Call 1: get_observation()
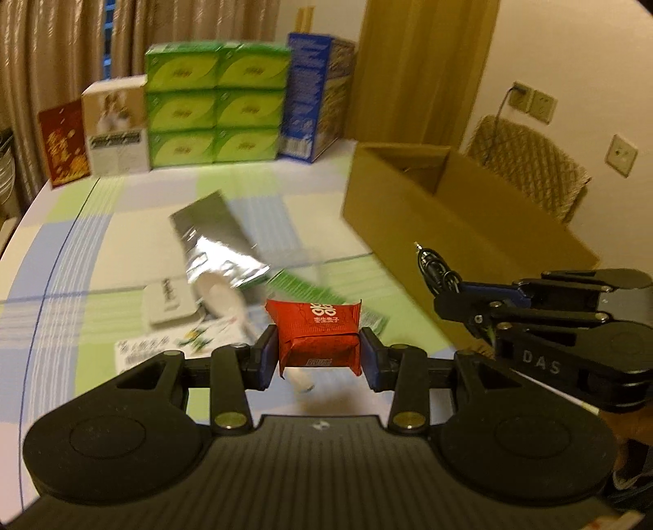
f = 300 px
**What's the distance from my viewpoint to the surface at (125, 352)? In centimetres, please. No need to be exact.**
Approximately 22 cm

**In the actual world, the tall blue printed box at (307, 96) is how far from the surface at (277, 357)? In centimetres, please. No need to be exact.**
Approximately 55 cm

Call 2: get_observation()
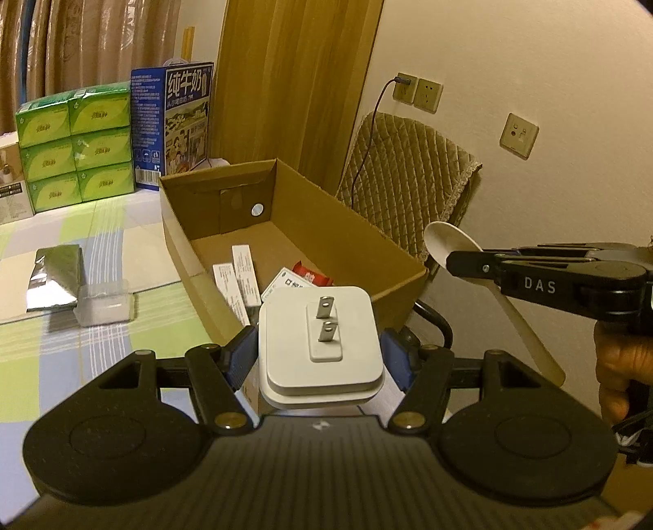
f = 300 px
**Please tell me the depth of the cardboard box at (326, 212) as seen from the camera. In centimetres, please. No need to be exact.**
Approximately 45 cm

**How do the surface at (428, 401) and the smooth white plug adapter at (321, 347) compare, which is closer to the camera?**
The surface at (428, 401)

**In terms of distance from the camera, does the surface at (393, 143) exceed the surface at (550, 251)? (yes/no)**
Yes

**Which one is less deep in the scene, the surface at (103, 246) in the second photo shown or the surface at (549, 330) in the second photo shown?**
The surface at (103, 246) in the second photo shown

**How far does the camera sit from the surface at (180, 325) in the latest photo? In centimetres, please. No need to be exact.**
Approximately 36 cm

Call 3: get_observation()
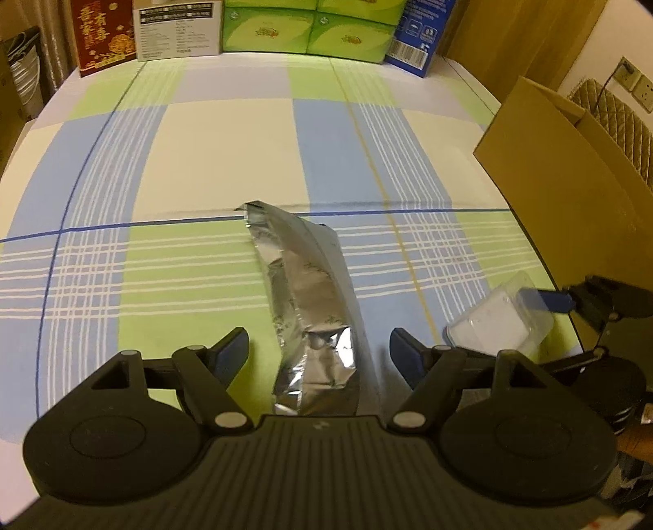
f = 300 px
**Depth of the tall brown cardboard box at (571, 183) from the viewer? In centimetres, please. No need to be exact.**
Approximately 22 cm

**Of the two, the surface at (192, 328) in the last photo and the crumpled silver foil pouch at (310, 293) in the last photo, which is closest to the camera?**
The crumpled silver foil pouch at (310, 293) in the last photo

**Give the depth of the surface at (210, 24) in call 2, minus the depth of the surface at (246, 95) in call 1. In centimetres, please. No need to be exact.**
14 cm

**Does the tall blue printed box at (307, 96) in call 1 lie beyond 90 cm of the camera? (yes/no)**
No

